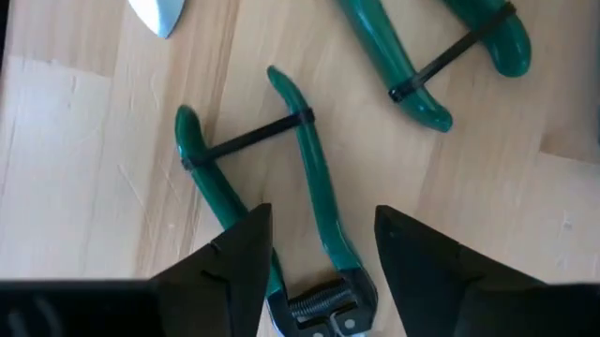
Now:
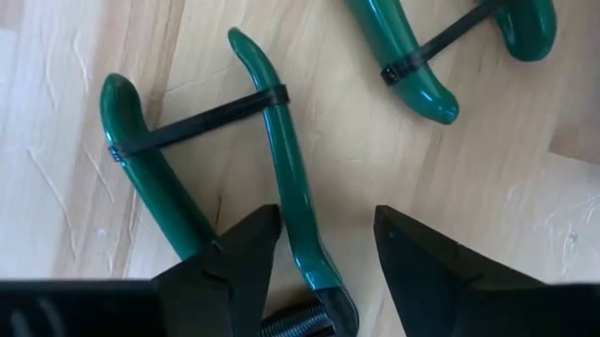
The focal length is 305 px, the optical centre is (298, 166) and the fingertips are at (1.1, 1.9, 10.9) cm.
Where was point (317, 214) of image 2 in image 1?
[340, 209]
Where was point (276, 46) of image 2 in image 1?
[302, 76]
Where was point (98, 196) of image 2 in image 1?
[168, 199]
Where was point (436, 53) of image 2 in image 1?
[431, 76]
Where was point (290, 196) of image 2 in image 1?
[318, 195]
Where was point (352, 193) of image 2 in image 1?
[369, 190]
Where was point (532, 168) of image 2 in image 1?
[526, 166]
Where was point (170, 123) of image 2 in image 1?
[223, 141]
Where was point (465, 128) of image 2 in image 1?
[463, 134]
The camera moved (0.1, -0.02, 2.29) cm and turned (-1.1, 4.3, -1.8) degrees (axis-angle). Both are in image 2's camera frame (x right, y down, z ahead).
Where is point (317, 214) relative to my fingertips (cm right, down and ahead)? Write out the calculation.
Match in image 1: (340, 209)
Lens distortion: small
Corrected for the turn = (340, 209) rotated by (1.1, -4.3, 1.8) degrees = (316, 204)
Parallax in y = 204 - 214 = -10 px
Pixels from centre = 204 - 166 = 38 px
Depth = (focal length × move down - pixels from centre × move ahead) / parallax = (305 × (-0.02) - 38 × 2.29) / (-10) = (-6.1 - 87.02) / (-10) = -93.12 / (-10) = 9.3 cm
Right of the camera = (x - centre x) × depth / focal length = (317 - 298) × 9.3 / 305 = 0.6 cm
Down from the camera = (y - centre y) × depth / focal length = (214 - 166) × 9.3 / 305 = 1.5 cm
From the fingertips = (right, down, depth) - fingertips = (0.6, 1.5, 9.3) - (1.1, 1.9, 10.9) = (-0.5, -0.4, -1.6) cm
If I closed now, would that point be between the fingertips? yes
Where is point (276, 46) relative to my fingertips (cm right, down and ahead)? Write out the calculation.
Match in image 1: (302, 76)
Lens distortion: small
Corrected for the turn = (302, 76) rotated by (1.1, -4.3, 1.8) degrees = (282, 69)
Parallax in y = 69 - 46 = 23 px
Pixels from centre = 69 - 166 = -97 px
Depth = (focal length × move down - pixels from centre × move ahead) / parallax = (305 × (-0.02) - (-97) × 2.29) / 23 = (-6.1 - (-222.13)) / 23 = 216.03 / 23 = 9.4 cm
Right of the camera = (x - centre x) × depth / focal length = (276 - 298) × 9.4 / 305 = -0.7 cm
Down from the camera = (y - centre y) × depth / focal length = (46 - 166) × 9.4 / 305 = -3.7 cm
From the fingertips = (right, down, depth) - fingertips = (-0.7, -3.7, 9.4) - (1.1, 1.9, 10.9) = (-1.8, -5.6, -1.5) cm
If I closed now, would that point be between the fingertips? no
